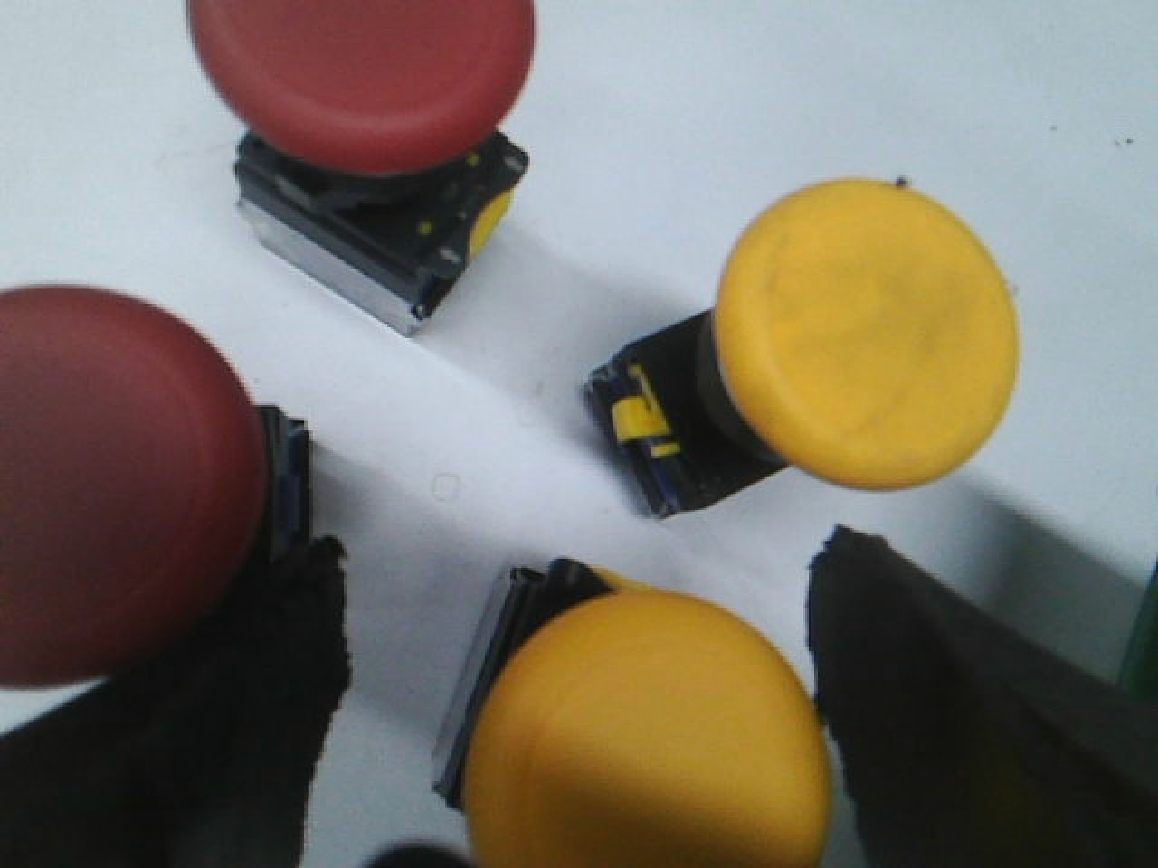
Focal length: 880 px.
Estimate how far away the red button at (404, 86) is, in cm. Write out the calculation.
True size: about 3.3 cm
Endpoints: (218, 86), (520, 86)
Apparent size = 520 - 218 = 302 px
Distance = focal length * true size / apparent size = 880 * 3.3 / 302 = 9.6 cm
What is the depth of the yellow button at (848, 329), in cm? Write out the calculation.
True size: about 3.7 cm
Endpoints: (716, 303), (1016, 363)
Apparent size = sqrt((1016 - 716)^2 + (363 - 303)^2) = 306 px
Distance = focal length * true size / apparent size = 880 * 3.7 / 306 = 10.6 cm
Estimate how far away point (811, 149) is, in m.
0.194
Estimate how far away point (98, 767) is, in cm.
6.6
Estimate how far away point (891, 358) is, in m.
0.104
